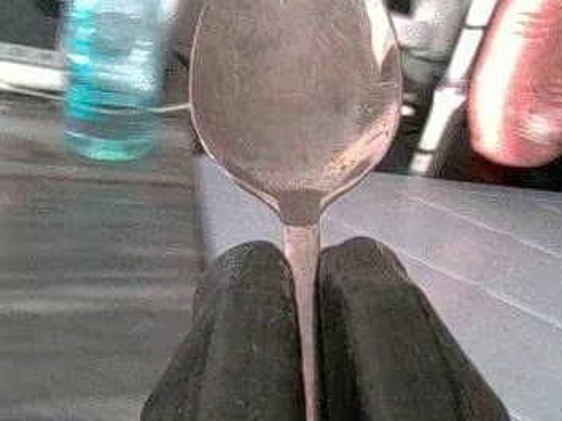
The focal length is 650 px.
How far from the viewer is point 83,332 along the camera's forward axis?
28.1 centimetres

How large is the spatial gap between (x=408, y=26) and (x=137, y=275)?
16.48 inches

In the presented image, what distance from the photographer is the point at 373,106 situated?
12.2cm

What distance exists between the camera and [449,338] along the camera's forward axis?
0.242 feet

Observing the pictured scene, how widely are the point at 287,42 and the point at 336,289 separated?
0.195 ft

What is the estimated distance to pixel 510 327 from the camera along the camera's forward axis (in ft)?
1.171

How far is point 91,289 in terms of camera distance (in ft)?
1.029

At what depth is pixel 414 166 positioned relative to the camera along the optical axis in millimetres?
589

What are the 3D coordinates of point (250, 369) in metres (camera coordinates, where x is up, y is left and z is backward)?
(-0.016, 0.003, -0.065)

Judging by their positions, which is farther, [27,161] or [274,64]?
[27,161]

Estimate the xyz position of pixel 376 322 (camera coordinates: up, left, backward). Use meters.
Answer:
(-0.013, -0.011, -0.072)

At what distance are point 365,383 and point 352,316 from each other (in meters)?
0.011

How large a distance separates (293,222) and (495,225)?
0.418 metres

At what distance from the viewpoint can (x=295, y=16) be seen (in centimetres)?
12.5

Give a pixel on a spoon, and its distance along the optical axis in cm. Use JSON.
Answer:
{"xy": [298, 69], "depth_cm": 12.3}

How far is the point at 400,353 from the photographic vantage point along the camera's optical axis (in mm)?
68

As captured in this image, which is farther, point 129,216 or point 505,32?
point 505,32

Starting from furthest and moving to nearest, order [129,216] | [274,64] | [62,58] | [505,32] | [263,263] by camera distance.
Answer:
[62,58] > [505,32] > [129,216] > [274,64] > [263,263]
